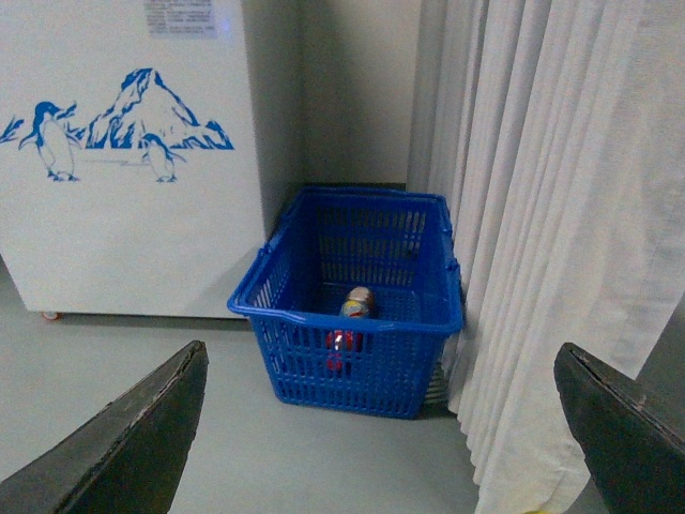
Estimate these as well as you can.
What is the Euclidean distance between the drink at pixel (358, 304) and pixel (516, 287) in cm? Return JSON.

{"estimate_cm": 44.9}

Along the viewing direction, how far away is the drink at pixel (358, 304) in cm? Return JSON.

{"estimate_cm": 88.3}

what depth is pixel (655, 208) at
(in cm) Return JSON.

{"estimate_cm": 31.1}

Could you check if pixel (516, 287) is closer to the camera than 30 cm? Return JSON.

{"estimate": false}

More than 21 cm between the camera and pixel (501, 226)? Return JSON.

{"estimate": true}

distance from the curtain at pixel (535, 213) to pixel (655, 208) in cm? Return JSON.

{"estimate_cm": 11.4}

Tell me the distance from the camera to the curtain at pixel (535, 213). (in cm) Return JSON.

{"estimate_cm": 41.8}

